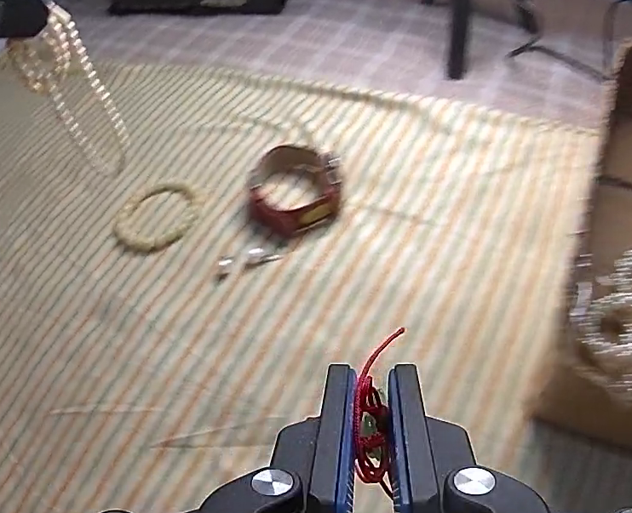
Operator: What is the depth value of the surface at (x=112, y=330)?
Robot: 0.285 m
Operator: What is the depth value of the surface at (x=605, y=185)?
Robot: 0.289 m
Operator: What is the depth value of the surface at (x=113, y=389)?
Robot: 0.263 m
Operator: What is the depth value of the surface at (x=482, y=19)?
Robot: 0.437 m
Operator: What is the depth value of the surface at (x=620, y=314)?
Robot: 0.228 m
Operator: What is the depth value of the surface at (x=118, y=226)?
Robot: 0.329 m
